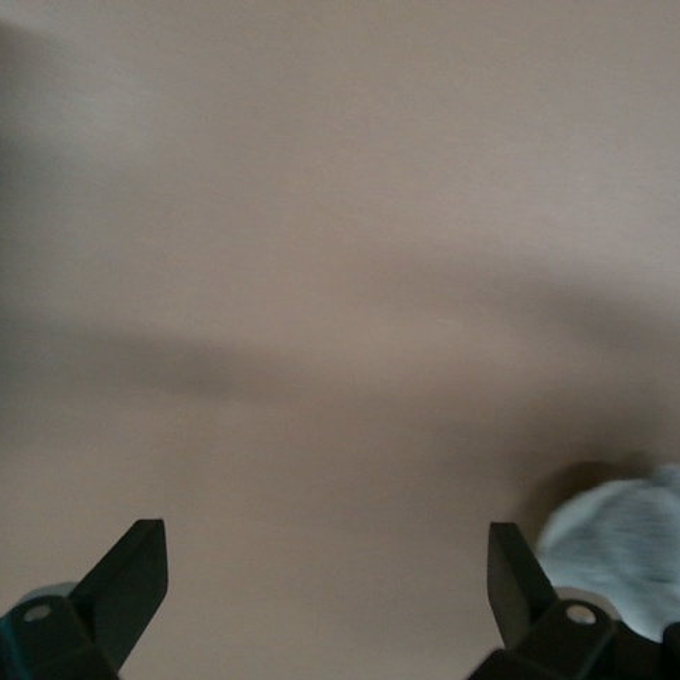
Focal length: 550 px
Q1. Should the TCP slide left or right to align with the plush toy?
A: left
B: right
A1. B

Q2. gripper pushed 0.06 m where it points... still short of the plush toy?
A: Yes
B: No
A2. A

